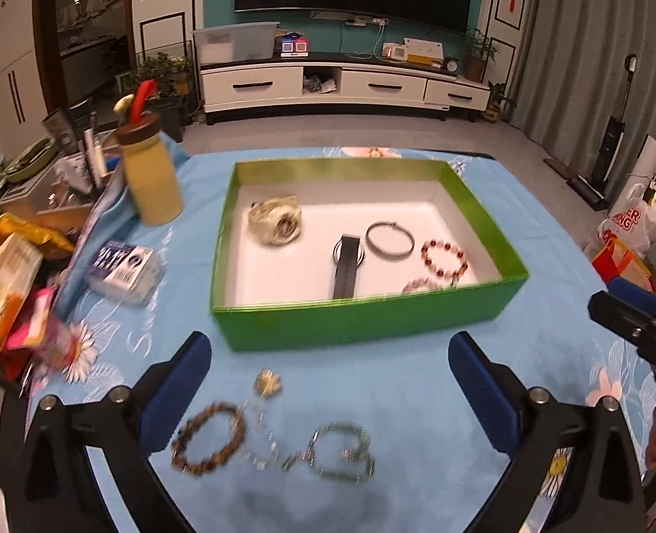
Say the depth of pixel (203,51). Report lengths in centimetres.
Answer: 120.3 cm
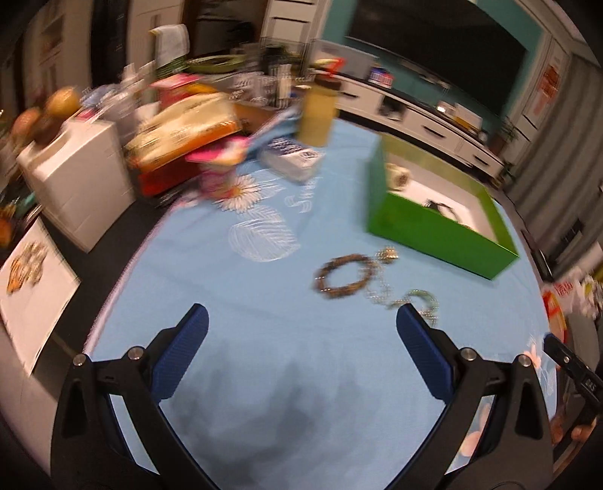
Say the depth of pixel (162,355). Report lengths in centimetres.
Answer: 6.4 cm
